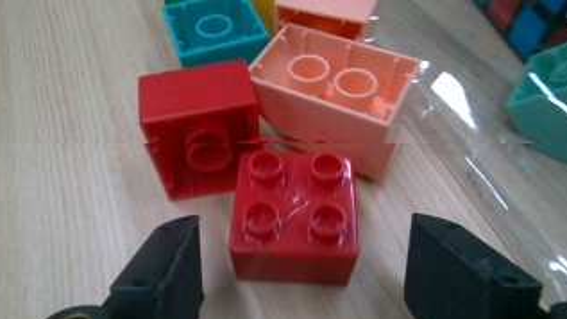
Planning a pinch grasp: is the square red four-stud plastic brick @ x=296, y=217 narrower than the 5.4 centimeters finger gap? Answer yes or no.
yes
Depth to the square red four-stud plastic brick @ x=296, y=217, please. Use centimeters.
It's roughly 9.7 centimeters from the lens.
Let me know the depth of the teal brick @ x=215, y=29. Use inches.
Maybe 5.4 inches.
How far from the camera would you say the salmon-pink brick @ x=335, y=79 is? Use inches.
Its depth is about 4.6 inches.
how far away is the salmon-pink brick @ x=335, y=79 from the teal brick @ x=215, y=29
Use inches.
About 2.0 inches.
